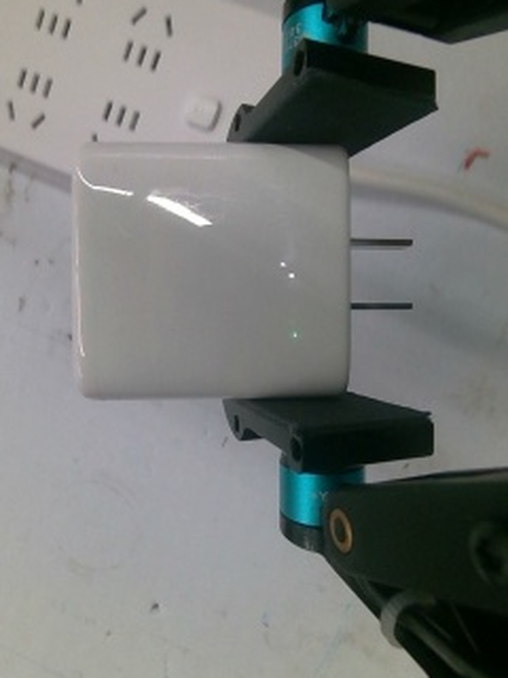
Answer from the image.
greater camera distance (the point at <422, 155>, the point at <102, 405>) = point at <102, 405>
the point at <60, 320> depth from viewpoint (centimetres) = 23.5
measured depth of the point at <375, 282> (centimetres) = 20.8
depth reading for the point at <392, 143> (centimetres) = 19.9
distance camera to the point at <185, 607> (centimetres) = 24.6
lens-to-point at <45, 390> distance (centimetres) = 24.2
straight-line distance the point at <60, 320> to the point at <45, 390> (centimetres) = 3.8
